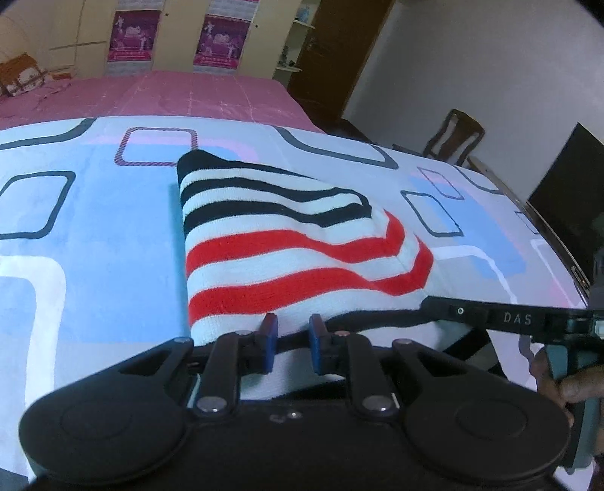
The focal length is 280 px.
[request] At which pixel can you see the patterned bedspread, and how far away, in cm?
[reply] (94, 234), 18 cm
